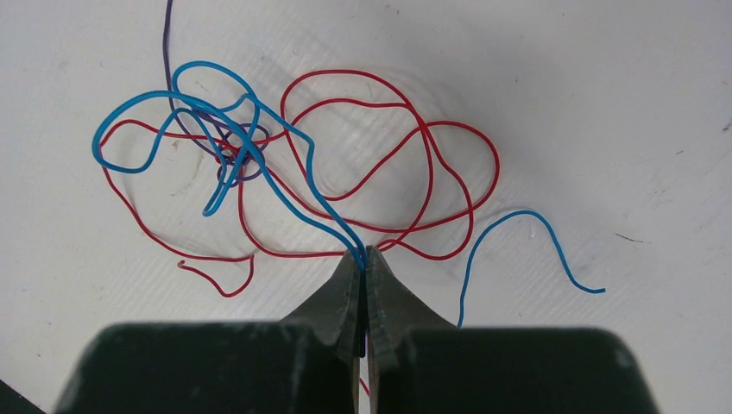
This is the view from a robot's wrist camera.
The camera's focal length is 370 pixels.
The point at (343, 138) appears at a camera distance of 20 centimetres.
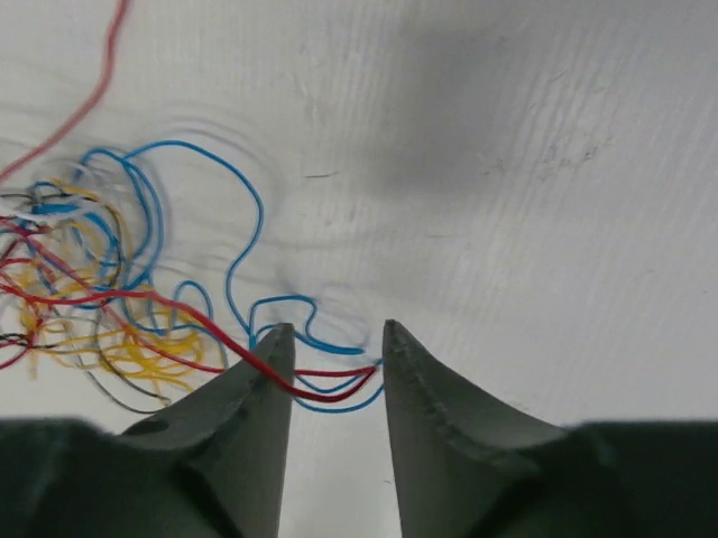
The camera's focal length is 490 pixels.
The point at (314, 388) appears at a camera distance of 24 centimetres.
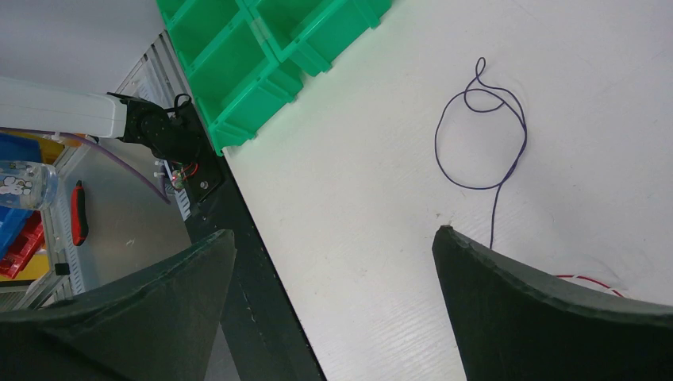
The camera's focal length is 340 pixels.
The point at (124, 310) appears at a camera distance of 7 centimetres.
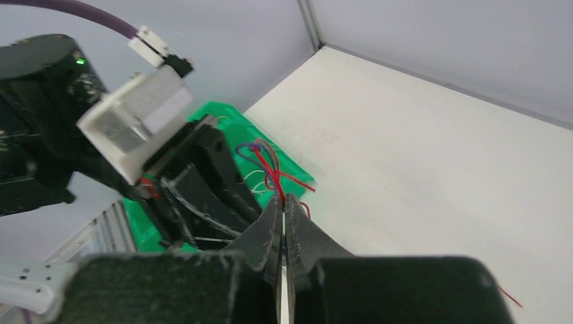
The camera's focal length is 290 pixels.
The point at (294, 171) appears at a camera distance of 56 centimetres.
